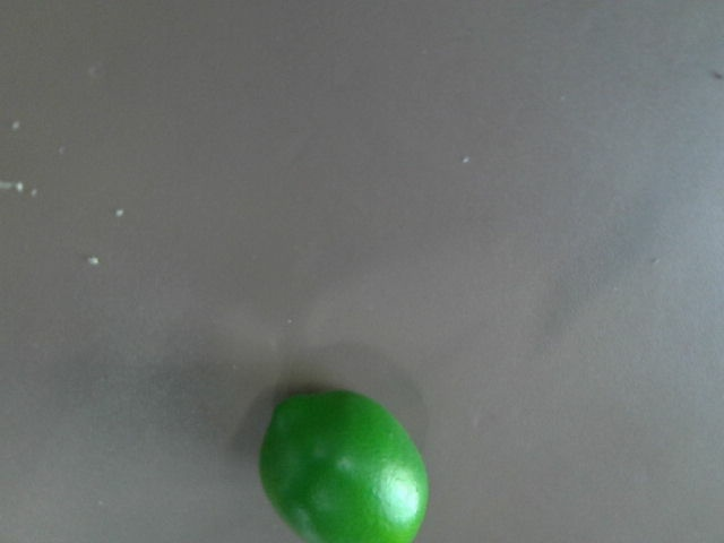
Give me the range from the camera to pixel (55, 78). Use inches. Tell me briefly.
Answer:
Measured from the camera, pixel (55, 78) is 6.1 inches away.
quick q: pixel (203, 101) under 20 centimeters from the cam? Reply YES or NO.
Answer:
YES
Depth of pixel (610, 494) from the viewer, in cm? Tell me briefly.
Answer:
The range from the camera to pixel (610, 494) is 23.7 centimeters.
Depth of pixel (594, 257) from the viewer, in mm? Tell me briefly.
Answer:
The range from the camera to pixel (594, 257) is 188 millimeters.
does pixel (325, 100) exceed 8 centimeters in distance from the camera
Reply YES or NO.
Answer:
YES
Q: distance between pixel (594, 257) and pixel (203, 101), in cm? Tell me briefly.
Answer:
The direct distance between pixel (594, 257) and pixel (203, 101) works out to 14.3 centimeters.
